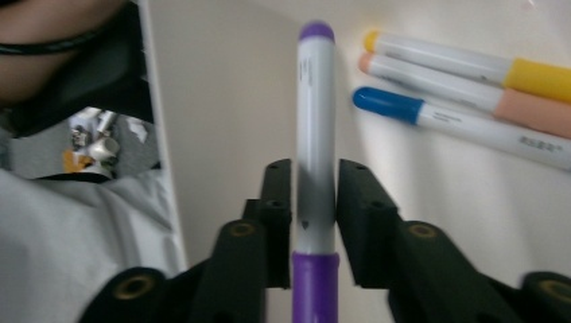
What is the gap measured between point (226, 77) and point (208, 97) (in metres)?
0.021

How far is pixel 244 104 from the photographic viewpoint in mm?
146

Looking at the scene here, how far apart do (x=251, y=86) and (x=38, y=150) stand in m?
1.982

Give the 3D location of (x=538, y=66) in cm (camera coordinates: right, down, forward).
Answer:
(13.6, -5.1, 15.6)

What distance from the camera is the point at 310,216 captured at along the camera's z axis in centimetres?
9.5

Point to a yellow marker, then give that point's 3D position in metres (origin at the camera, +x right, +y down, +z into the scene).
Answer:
(472, 66), at (0.109, -0.055, 0.170)

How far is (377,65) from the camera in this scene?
0.639ft

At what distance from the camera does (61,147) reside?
1.519 metres

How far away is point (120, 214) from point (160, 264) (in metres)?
0.089

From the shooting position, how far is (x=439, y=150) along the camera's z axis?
7.33 inches

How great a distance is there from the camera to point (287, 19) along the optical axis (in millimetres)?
176

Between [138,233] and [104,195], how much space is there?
72 mm

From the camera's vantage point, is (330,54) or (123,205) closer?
(330,54)

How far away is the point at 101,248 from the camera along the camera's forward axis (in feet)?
1.136

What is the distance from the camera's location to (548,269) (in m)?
0.159

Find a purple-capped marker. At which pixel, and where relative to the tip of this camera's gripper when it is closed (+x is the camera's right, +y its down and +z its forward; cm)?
(314,121), offset (0.1, -2.1, -0.9)

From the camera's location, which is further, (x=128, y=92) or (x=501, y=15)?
(x=128, y=92)

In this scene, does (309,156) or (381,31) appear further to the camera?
(381,31)

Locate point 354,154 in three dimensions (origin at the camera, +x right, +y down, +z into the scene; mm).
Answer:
(50, -5, 209)
